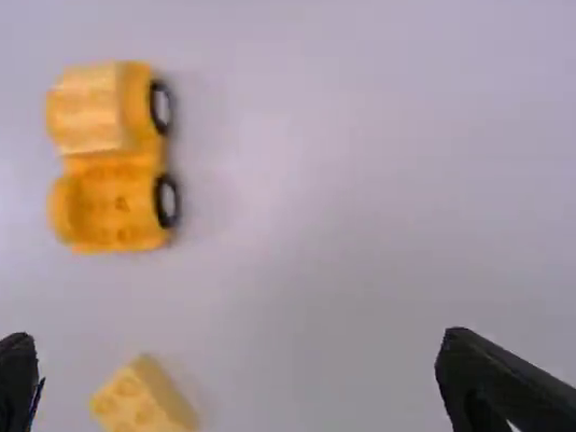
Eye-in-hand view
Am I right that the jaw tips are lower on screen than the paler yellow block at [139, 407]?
no

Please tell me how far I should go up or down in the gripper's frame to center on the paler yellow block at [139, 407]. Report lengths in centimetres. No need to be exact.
down 11 cm

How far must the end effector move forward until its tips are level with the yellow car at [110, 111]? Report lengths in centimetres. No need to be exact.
12 cm

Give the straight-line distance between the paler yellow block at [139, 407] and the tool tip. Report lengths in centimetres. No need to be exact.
14 cm

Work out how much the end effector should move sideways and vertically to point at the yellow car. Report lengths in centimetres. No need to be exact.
left 6 cm, up 2 cm

